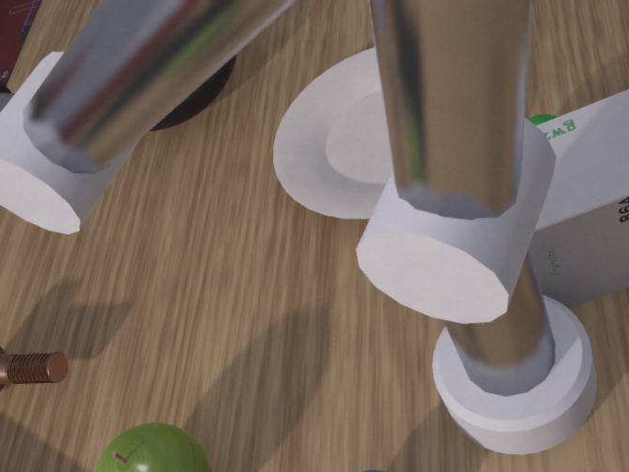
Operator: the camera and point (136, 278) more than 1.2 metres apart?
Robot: no
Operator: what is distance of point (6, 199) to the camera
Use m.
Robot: 0.398
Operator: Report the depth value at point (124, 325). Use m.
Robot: 0.550
